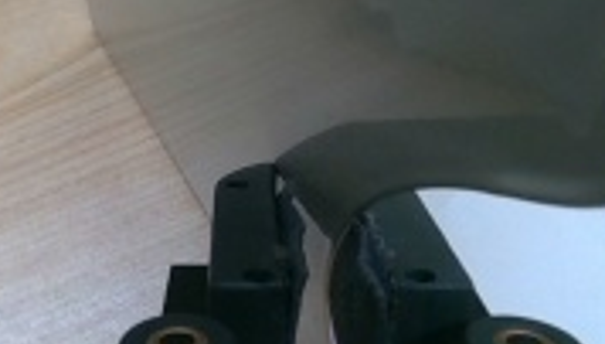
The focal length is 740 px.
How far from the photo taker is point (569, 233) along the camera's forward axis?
0.581 feet

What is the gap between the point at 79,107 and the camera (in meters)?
0.182

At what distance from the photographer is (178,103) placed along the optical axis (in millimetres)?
157

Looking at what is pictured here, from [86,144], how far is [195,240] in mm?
37

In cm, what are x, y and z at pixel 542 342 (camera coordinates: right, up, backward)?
(2.3, -1.7, -7.4)

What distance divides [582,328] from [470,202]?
0.037 metres

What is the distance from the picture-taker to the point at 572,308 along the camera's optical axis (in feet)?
0.550

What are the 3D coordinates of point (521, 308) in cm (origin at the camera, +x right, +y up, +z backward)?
(4.8, -3.0, -16.6)

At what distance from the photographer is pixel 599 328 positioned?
0.166m

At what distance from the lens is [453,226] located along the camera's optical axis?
0.175m

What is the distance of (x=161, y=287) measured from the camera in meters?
0.159

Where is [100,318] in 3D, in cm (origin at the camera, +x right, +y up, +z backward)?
(-4.3, -3.1, -15.4)

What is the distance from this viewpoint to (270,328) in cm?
7.9

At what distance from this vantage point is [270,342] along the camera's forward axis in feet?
0.259
